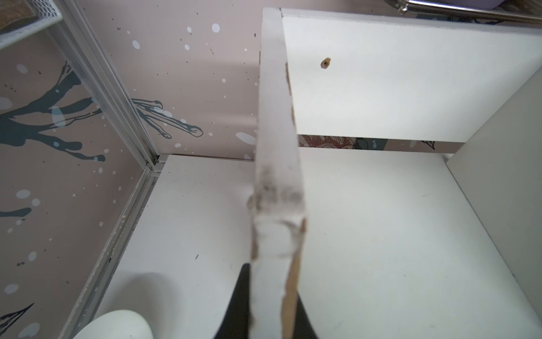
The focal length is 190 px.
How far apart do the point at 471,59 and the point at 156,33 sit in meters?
0.408

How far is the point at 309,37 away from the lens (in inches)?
4.46

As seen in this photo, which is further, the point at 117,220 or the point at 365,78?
the point at 117,220

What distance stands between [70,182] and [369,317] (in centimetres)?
46.1

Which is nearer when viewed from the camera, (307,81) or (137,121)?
(307,81)

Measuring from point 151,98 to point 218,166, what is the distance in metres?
0.203

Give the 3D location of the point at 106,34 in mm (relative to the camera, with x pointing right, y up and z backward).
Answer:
(-278, 211, -325)

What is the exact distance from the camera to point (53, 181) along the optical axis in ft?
0.990

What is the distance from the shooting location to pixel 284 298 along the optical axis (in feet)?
0.156

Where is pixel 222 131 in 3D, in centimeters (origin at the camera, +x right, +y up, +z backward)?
(-11.4, 8.0, -47.5)

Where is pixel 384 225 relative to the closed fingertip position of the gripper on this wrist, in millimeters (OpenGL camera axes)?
(92, 6, -55)

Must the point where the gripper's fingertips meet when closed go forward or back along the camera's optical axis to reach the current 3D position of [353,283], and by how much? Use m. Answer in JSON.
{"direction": "forward", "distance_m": 0.031}

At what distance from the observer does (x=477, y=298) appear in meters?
0.127

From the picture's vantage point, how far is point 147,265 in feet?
1.150

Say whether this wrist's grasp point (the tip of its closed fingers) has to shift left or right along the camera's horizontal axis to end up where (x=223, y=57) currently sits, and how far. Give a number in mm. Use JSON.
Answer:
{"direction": "left", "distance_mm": 83}

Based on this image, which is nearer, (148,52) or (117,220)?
(148,52)

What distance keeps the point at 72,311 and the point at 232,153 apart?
16.42 inches

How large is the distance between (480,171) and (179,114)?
48.9 cm

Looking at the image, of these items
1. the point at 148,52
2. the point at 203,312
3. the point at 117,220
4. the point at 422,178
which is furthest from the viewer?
the point at 117,220

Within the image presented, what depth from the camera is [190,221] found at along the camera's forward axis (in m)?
0.403

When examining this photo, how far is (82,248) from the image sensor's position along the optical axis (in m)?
0.358

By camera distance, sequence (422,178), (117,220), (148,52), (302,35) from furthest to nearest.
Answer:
1. (117,220)
2. (148,52)
3. (422,178)
4. (302,35)

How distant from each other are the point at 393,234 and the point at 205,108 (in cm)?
40.8

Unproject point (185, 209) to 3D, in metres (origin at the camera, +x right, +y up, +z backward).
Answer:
(-0.182, -0.090, -0.418)

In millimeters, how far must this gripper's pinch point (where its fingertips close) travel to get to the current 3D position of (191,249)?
330

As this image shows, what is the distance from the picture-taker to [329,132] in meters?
0.165

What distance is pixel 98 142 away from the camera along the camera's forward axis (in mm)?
380
